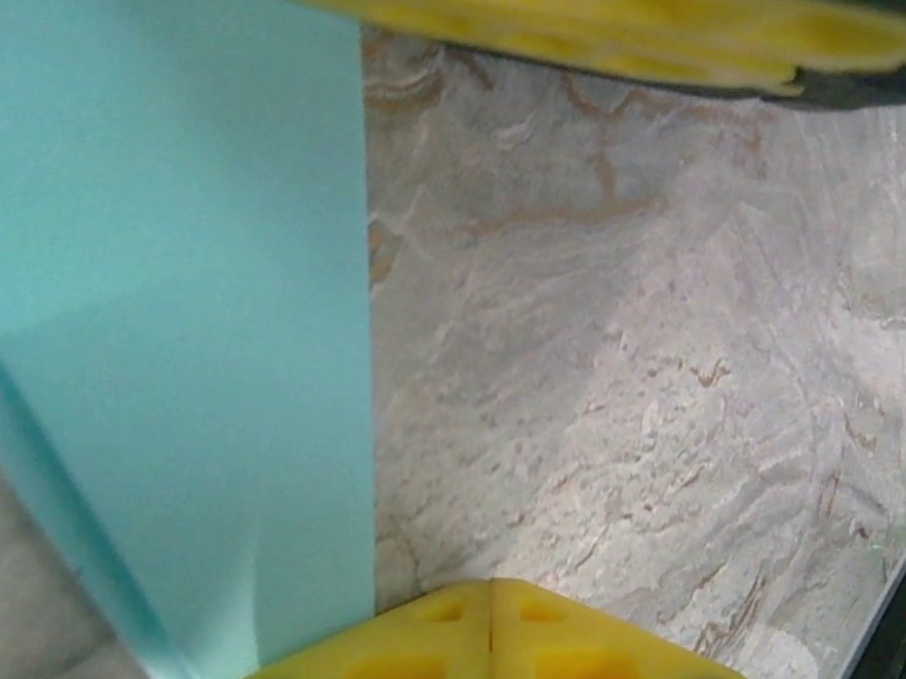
Is the blue paper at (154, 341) less than 3.8 cm away from the gripper tips or not? Reply YES or NO.
Answer:
NO
